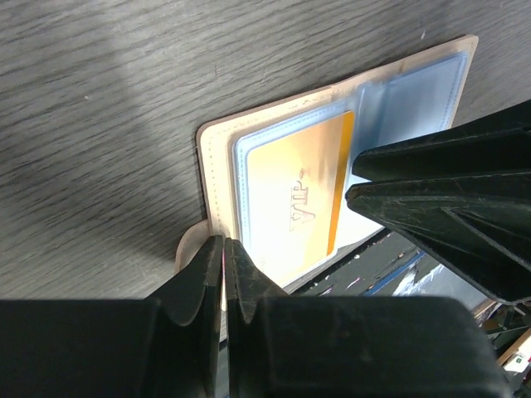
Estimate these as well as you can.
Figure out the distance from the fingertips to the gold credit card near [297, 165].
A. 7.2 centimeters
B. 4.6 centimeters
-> B
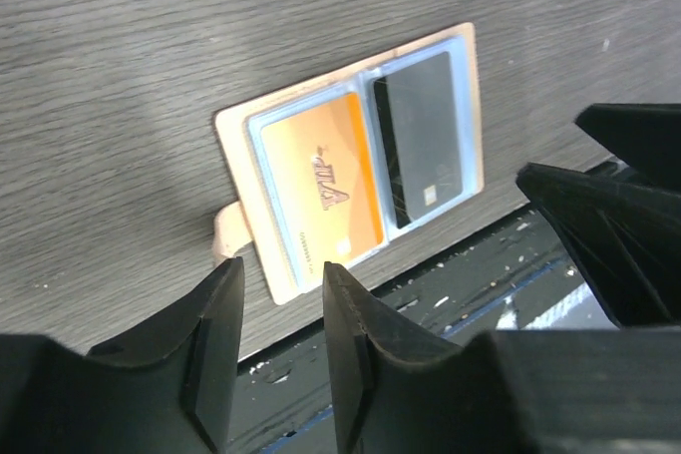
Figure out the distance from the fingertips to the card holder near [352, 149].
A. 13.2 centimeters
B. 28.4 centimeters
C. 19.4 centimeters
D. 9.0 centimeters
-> D
